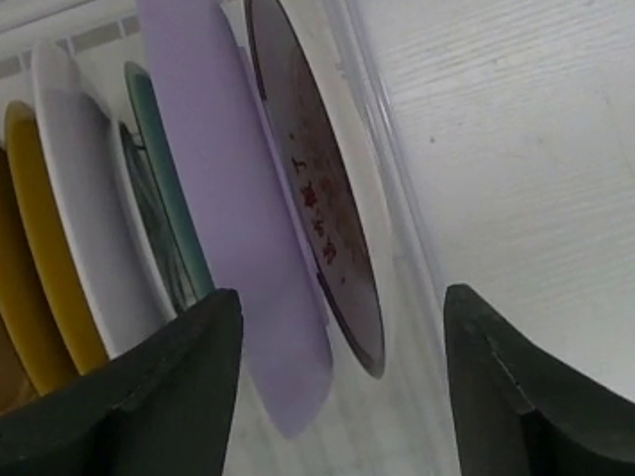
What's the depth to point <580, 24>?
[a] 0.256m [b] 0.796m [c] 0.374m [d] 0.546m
[c]
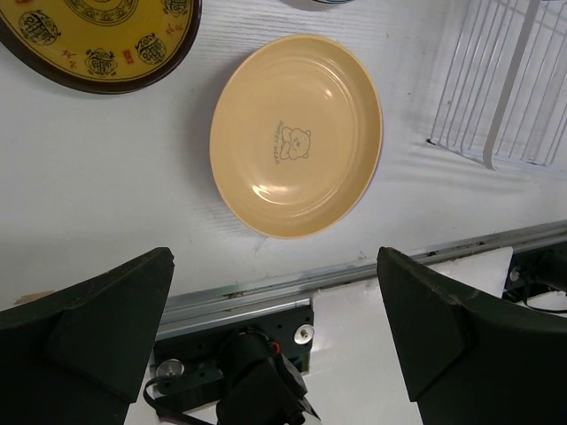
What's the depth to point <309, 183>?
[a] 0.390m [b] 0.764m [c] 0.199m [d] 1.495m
[a]
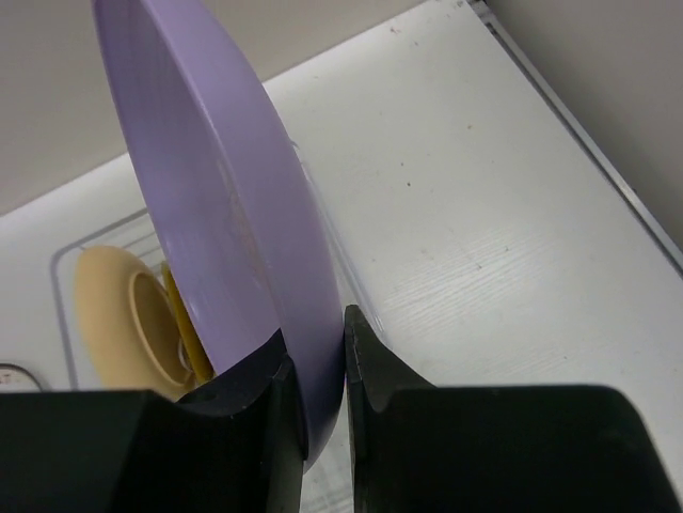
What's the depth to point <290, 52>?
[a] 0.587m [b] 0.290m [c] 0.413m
[a]
